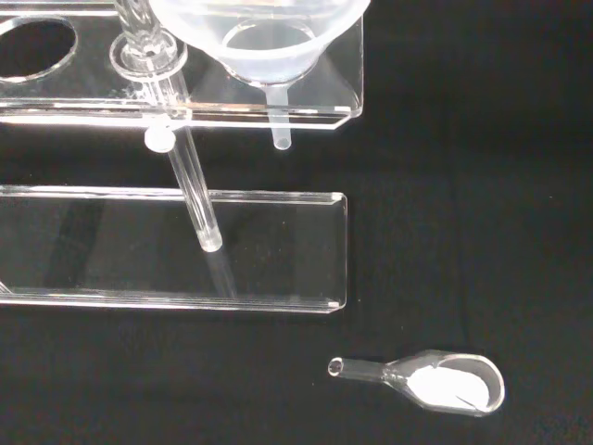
**Question:** Work out how far the spot at 532,259 is from the funnel @ 268,42. (Unit: m)
**Answer:** I'd say 0.262 m.

**Question:** What's the distance from my viewpoint to the funnel @ 268,42 in m?
**Answer:** Close to 0.247 m.

**Question:** Any idea how far the spot at 336,380 is from the spot at 479,364 in m?
**Answer:** Just about 0.090 m.

**Question:** Taking 0.3 m as the threshold, is the spot at 178,99 beyond it from the camera?
**Answer:** no

**Question:** What distance is there between the spot at 272,254 and the spot at 152,16 in m?
**Answer:** ~0.205 m

